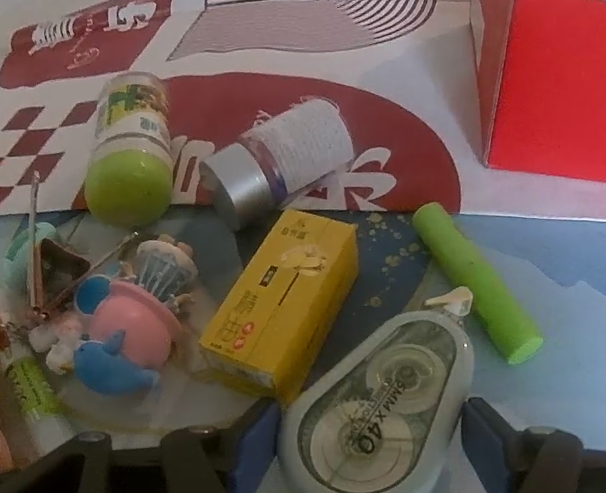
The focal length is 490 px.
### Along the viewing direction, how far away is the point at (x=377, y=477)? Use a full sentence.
The photo places the point at (x=377, y=477) at a depth of 0.116 m.

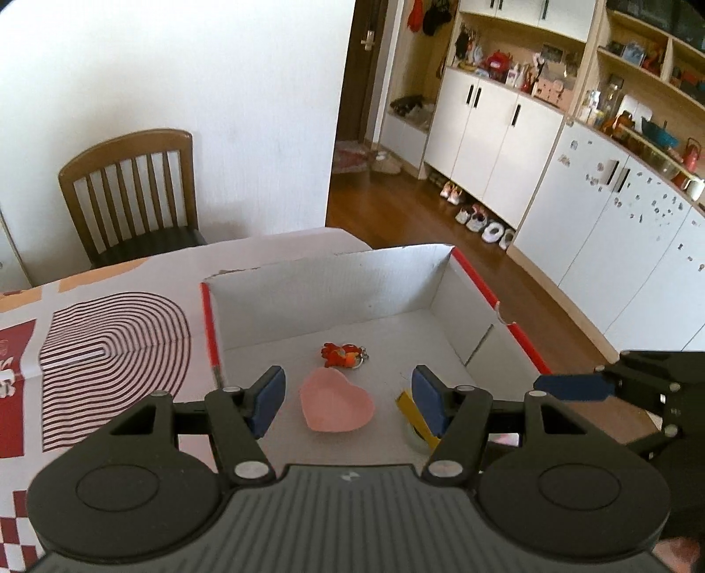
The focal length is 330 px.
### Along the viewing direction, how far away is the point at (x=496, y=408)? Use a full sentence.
The photo places the point at (x=496, y=408) at a depth of 0.087 m.

